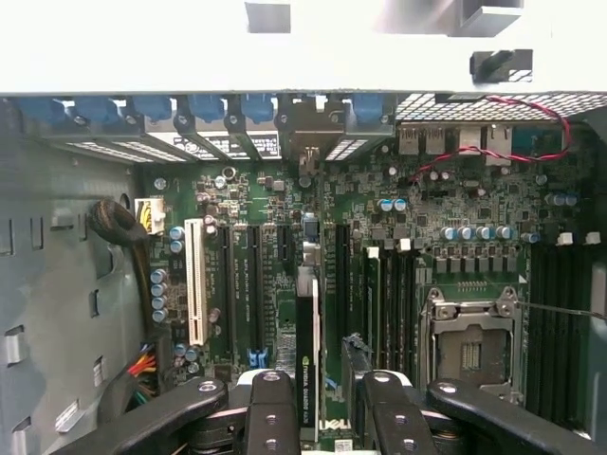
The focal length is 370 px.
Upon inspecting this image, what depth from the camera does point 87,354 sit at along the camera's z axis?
0.644 feet

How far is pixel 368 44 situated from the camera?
0.359ft

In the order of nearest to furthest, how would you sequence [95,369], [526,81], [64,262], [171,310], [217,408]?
[217,408], [526,81], [64,262], [95,369], [171,310]

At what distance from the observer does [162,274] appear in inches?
10.16

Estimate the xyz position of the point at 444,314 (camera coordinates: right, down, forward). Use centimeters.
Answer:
(10.2, 5.9, 26.8)

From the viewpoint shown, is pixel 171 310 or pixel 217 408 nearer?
pixel 217 408

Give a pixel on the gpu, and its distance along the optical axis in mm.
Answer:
(308, 360), 192 mm

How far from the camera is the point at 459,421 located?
0.302 feet

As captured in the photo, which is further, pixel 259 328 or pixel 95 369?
pixel 259 328

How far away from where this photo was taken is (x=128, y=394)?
212 millimetres

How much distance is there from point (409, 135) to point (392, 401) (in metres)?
0.191

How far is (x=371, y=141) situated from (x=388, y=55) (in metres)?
0.063

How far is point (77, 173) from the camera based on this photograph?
18.7cm

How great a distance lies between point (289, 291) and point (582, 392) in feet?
0.770

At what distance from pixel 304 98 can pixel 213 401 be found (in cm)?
11.0

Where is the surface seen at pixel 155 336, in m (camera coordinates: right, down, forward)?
(-0.100, 0.071, 0.252)

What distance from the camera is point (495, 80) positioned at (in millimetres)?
113

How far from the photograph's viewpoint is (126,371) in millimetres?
219
